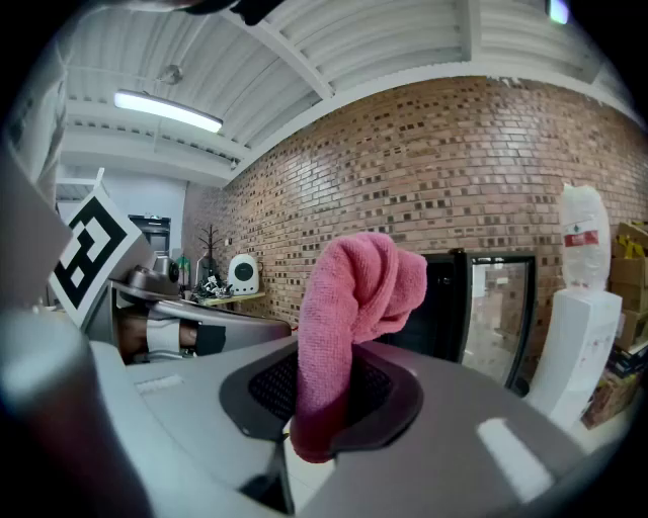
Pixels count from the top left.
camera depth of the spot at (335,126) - 1.1 meters.
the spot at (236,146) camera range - 2.0 meters.
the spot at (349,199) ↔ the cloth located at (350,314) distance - 1.1 meters.
